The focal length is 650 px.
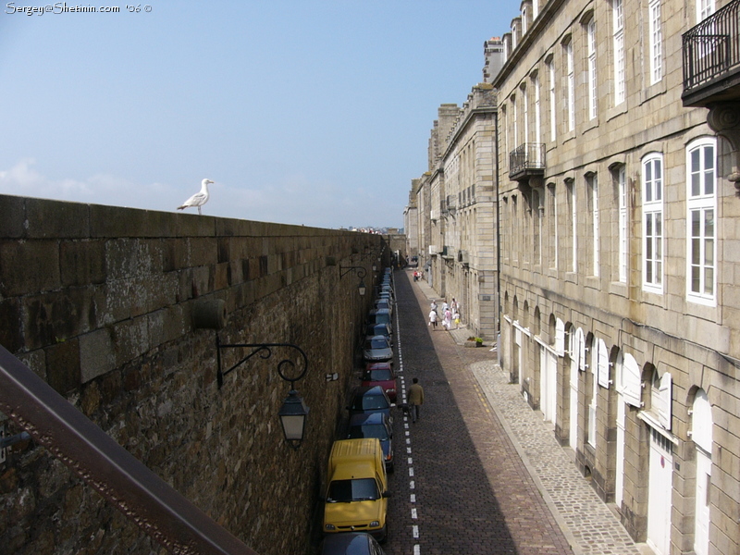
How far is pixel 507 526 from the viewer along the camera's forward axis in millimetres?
12539

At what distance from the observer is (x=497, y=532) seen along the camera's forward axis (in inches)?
483

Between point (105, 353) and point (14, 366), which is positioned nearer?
point (14, 366)

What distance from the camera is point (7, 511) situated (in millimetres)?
2953

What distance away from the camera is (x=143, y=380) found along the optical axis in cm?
466

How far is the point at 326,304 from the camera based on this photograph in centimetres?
1622

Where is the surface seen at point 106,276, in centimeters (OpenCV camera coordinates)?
(-168, -1, 411)

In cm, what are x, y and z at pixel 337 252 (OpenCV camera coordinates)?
(-97, -75, 1905)

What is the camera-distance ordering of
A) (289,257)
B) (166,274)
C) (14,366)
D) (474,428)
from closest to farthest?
1. (14,366)
2. (166,274)
3. (289,257)
4. (474,428)

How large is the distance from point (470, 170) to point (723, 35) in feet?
92.1

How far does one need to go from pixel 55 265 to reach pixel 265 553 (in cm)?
560

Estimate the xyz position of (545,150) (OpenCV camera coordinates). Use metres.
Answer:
(5.12, -3.72, 18.86)

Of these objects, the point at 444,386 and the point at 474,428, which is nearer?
the point at 474,428

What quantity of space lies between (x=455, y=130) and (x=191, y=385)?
38.9 metres

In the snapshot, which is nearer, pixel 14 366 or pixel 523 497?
pixel 14 366

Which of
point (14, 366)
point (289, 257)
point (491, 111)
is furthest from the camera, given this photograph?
point (491, 111)

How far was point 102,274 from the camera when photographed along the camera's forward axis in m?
4.05

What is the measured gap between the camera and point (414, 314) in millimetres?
46000

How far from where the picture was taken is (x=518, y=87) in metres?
22.6

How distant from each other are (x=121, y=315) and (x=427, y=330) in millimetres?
34646

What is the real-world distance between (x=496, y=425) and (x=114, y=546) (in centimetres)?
1648

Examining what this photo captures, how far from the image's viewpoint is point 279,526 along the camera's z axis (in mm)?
8867

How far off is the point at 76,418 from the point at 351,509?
1035 cm
